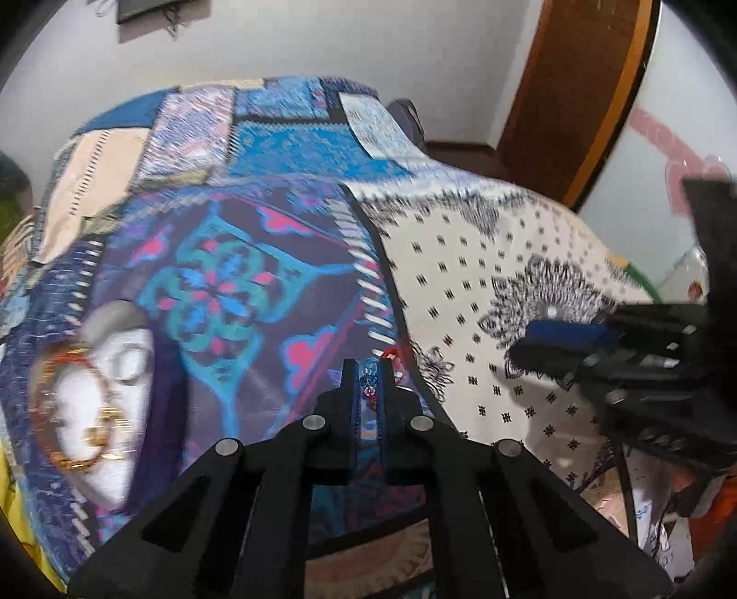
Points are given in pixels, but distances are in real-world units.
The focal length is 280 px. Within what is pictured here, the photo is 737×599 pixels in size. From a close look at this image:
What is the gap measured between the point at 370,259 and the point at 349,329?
4.7 cm

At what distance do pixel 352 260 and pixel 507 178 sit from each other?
198.1cm

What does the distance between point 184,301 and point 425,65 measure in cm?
168.8

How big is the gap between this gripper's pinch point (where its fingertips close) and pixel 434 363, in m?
0.049

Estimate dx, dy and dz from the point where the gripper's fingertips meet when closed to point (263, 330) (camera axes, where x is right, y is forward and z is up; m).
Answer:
(-0.053, 0.006, 0.018)

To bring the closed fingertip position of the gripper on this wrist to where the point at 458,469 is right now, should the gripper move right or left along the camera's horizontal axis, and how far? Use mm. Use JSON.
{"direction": "right", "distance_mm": 21}

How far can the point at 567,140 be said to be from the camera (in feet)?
3.955

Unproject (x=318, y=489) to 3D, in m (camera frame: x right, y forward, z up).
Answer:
(-0.022, 0.104, -0.086)

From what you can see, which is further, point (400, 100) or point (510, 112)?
point (510, 112)

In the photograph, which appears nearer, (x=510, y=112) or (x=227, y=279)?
(x=227, y=279)

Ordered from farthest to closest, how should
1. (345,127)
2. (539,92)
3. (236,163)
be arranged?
(539,92) → (345,127) → (236,163)

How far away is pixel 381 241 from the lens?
0.594 ft

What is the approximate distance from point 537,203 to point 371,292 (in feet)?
0.706

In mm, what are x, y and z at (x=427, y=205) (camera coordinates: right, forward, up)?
(47, 216, 74)

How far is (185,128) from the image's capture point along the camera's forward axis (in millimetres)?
366

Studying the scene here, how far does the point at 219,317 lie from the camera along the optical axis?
134 millimetres

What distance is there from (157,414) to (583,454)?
8.67 inches

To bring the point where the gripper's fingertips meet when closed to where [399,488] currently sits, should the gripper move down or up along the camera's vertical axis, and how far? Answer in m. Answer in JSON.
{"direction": "down", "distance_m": 0.053}

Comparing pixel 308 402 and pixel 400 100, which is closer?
pixel 308 402

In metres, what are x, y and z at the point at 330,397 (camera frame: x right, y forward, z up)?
(-0.012, 0.089, -0.033)

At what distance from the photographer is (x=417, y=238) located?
193 mm

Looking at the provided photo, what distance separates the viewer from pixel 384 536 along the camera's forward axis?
0.299 feet

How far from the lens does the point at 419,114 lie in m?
1.433

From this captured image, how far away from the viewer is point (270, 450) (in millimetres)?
65

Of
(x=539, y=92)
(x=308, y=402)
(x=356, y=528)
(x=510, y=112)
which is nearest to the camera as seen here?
(x=356, y=528)

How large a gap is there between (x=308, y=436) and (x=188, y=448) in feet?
0.257

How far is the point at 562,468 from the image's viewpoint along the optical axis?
0.372 feet
